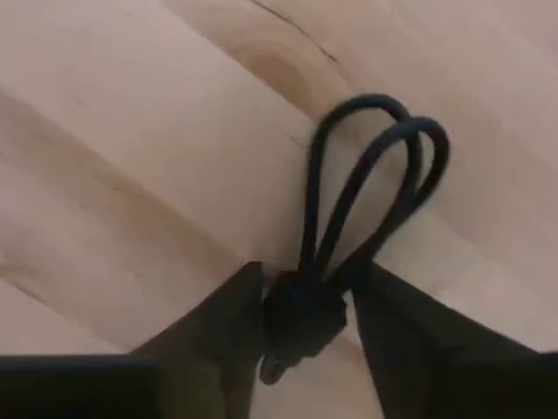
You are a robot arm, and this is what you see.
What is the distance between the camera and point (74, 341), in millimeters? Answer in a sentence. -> From the viewpoint of this photo, point (74, 341) is 114mm away.
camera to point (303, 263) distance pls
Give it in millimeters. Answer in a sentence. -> Point (303, 263) lies at roughly 99mm from the camera.
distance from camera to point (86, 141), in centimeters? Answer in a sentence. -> Point (86, 141) lies at roughly 9.5cm from the camera.
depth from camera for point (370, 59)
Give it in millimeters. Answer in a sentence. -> The estimated depth of point (370, 59) from the camera is 87mm.
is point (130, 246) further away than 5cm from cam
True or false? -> true
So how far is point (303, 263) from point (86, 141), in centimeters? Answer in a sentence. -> In the real scene, point (303, 263) and point (86, 141) are separated by 6.4cm, point to point.
